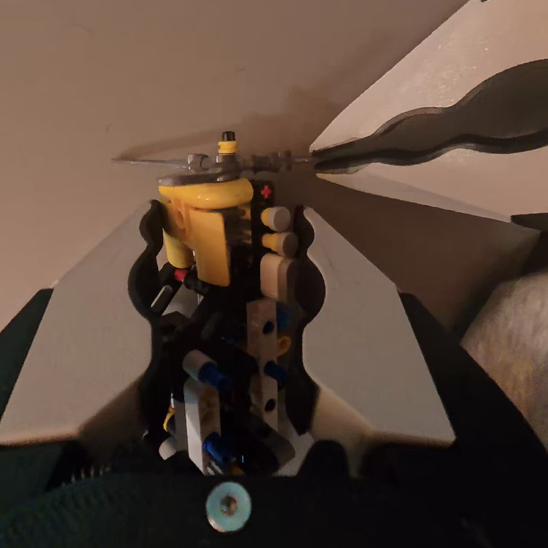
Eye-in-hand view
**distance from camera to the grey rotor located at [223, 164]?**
12.3 centimeters

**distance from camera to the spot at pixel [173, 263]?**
13.4 centimeters

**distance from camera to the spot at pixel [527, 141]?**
10.9 centimeters

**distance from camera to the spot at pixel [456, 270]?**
17.8 centimeters

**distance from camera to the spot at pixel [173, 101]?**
16.2 centimeters

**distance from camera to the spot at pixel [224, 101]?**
16.3 centimeters

